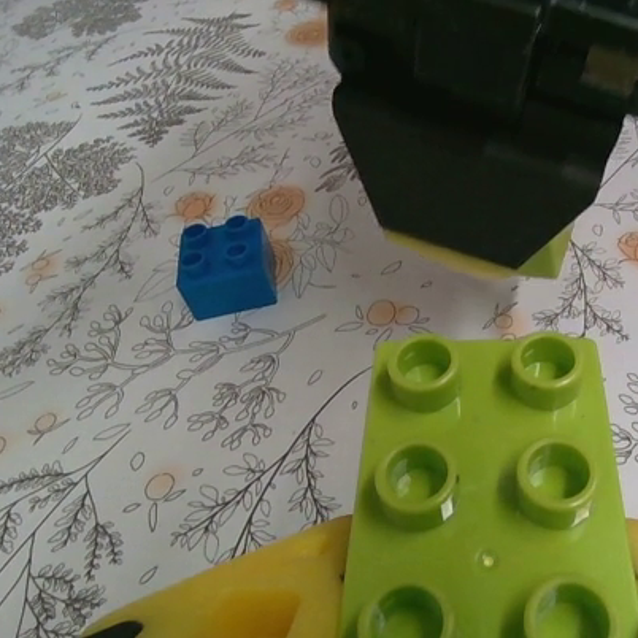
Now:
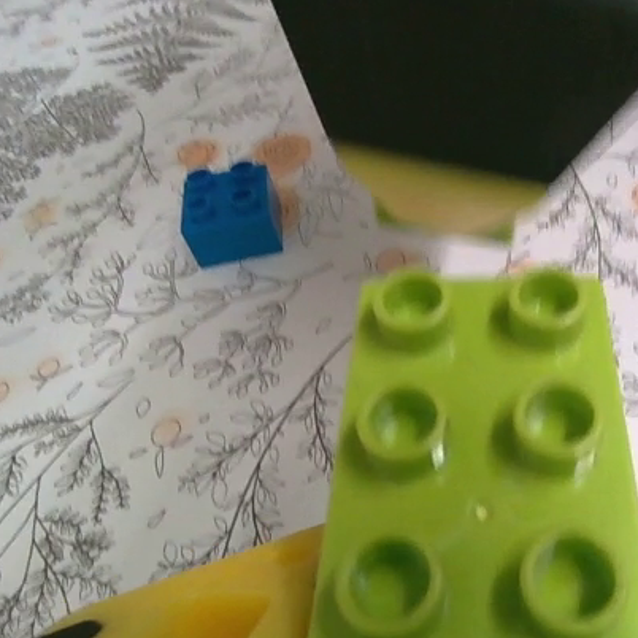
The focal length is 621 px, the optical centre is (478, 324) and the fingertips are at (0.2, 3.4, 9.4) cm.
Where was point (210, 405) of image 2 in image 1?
[203, 458]
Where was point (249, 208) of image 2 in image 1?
[244, 262]
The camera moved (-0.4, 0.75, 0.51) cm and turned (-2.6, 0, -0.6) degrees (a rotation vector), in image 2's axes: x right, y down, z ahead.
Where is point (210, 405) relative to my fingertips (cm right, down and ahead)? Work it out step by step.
Same point in image 1: (203, 458)
Lens distortion: small
Without the rotation = (203, 458) rotated by (2.6, 0, 0.6) degrees = (204, 426)
Parallax in y = 426 − 405 = 21 px
Pixels from centre = 426 − 324 = 102 px
Depth = (focal length × move down − pixels from centre × move ahead) ÷ parallax = (621 × 0.75 − 102 × 0.51) ÷ 21 = (465.75 − 52.02) ÷ 21 = 413.73 ÷ 21 = 19.7 cm
Right of the camera = (x − centre x) × depth ÷ focal length = (210 − 478) × 19.7 ÷ 621 = -8.5 cm
Down from the camera = (y − centre y) × depth ÷ focal length = (405 − 324) × 19.7 ÷ 621 = 2.6 cm
From the fingertips = (right, down, depth) − fingertips = (-8.5, 2.6, 19.7) − (0.2, 3.4, 9.4) = (-8.7, -0.8, 10.3) cm
Between the fingers? no
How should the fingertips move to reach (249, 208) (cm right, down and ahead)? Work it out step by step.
Same point in image 1: (244, 262)
Lens distortion: small
Without the rotation = (244, 262) rotated by (2.6, 0, 0.6) degrees = (243, 231)
Parallax in y = 231 − 208 = 23 px
Pixels from centre = 231 − 324 = -93 px
Depth = (focal length × move down − pixels from centre × move ahead) ÷ parallax = (621 × 0.75 − (-93) × 0.51) ÷ 23 = (465.75 − (-47.43)) ÷ 23 = 513.18 ÷ 23 = 22.3 cm
Right of the camera = (x − centre x) × depth ÷ focal length = (249 − 478) × 22.3 ÷ 621 = -8.2 cm
Down from the camera = (y − centre y) × depth ÷ focal length = (208 − 324) × 22.3 ÷ 621 = -4.2 cm
From the fingertips = (right, down, depth) − fingertips = (-8.2, -4.2, 22.3) − (0.2, 3.4, 9.4) = (-8.4, -7.6, 12.9) cm
Between the fingers? no
